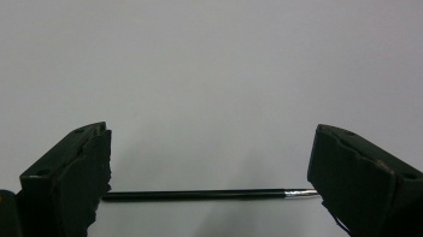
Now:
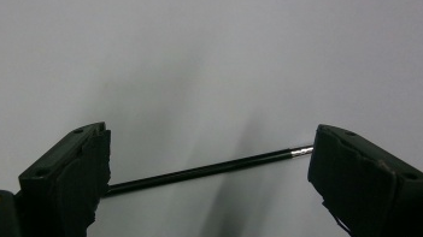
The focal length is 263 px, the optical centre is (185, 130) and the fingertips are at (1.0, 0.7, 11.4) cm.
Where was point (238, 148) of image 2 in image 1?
[236, 180]
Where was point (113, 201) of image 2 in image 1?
[113, 207]
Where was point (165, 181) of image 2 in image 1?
[164, 197]
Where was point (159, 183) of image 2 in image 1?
[158, 198]
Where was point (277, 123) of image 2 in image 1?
[274, 164]
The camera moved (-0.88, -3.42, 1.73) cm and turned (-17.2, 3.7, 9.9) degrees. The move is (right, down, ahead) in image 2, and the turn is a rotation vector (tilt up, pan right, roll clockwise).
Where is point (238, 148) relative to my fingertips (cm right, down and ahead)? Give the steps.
Match in image 1: (236, 180)
Lens distortion: small
Corrected for the turn = (236, 180) rotated by (17.2, -3.7, -9.9) degrees = (219, 93)
Disparity in y = 93 - 148 = -55 px
Pixels from centre = 93 - 130 = -37 px
Depth = (focal length * move down - pixels from centre * move ahead) / disparity = (263 * (-3.42) - (-37) * 1.73) / (-55) = (-899.46 - (-64.01)) / (-55) = -835.45 / (-55) = 15.2 cm
Right of the camera = (x - centre x) * depth / focal length = (238 - 185) * 15.2 / 263 = 3.1 cm
Down from the camera = (y - centre y) * depth / focal length = (148 - 130) * 15.2 / 263 = 1.0 cm
From the fingertips = (right, down, depth) - fingertips = (3.1, 1.0, 15.2) - (1.0, 0.7, 11.4) = (2.1, 0.3, 3.8) cm
Is that point where the fingertips would close? no
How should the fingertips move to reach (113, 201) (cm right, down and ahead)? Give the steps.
Match in image 1: (113, 207)
Lens distortion: small
Corrected for the turn = (113, 207) rotated by (17.2, -3.7, -9.9) degrees = (106, 139)
Disparity in y = 139 - 201 = -62 px
Pixels from centre = 139 - 130 = 9 px
Depth = (focal length * move down - pixels from centre * move ahead) / disparity = (263 * (-3.42) - 9 * 1.73) / (-62) = (-899.46 - 15.57) / (-62) = -915.03 / (-62) = 14.8 cm
Right of the camera = (x - centre x) * depth / focal length = (113 - 185) * 14.8 / 263 = -4.1 cm
Down from the camera = (y - centre y) * depth / focal length = (201 - 130) * 14.8 / 263 = 4.0 cm
From the fingertips = (right, down, depth) - fingertips = (-4.1, 4.0, 14.8) - (1.0, 0.7, 11.4) = (-5.1, 3.3, 3.4) cm
Is that point where the fingertips would close? no
